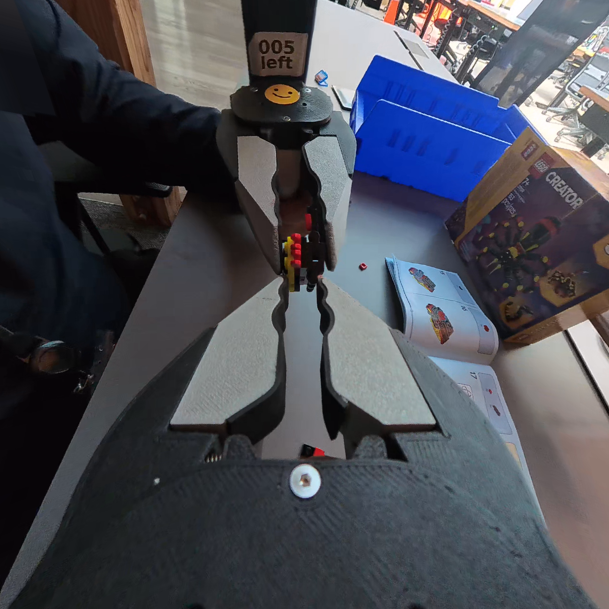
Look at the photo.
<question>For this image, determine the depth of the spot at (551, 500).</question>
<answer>0.213 m</answer>
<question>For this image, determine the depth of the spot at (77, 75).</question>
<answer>0.267 m</answer>
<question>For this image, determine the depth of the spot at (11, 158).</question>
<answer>0.192 m</answer>
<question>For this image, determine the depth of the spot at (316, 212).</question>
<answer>0.158 m</answer>
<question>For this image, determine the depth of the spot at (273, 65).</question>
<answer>0.188 m</answer>
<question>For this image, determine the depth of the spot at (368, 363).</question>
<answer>0.081 m</answer>
